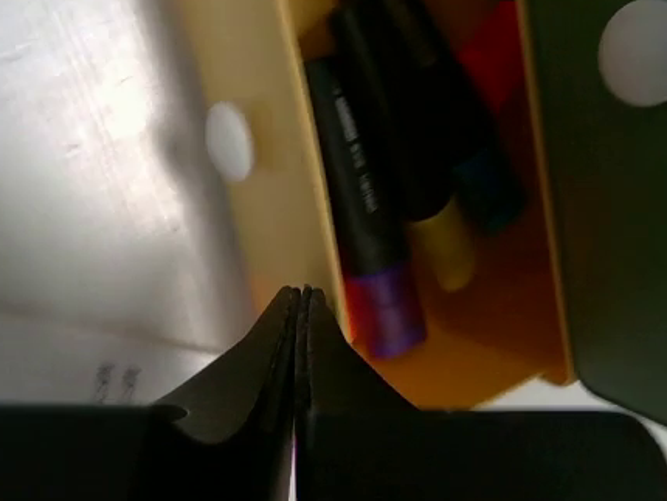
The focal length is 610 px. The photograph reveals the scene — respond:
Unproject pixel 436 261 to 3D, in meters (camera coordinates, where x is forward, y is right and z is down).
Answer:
(0.220, 0.037, 0.004)

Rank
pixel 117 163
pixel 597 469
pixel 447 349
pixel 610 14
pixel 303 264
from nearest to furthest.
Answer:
pixel 597 469
pixel 610 14
pixel 303 264
pixel 117 163
pixel 447 349

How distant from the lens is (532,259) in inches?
8.86

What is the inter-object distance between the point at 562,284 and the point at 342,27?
10.7 centimetres

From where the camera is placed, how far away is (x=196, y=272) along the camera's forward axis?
201 millimetres

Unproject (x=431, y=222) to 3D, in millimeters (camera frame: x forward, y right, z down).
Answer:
(213, 34, -10)

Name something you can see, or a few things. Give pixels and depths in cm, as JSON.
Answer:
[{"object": "flat white worktop", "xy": [33, 86], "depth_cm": 17.3}, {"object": "pulled-out yellow drawer", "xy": [272, 86], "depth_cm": 14.5}]

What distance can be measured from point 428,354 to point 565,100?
98mm

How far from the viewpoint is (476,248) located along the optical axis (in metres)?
0.230

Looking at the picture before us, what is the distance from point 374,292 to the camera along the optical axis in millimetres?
210

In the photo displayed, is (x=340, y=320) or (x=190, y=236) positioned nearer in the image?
(x=340, y=320)

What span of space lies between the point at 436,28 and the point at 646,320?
4.72 inches

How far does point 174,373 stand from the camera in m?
0.198

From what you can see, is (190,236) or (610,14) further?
(190,236)

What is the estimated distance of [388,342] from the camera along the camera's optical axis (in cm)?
21.4

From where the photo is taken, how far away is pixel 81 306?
18.5 centimetres

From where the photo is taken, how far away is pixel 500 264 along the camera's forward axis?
229 millimetres

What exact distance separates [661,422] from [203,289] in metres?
0.139
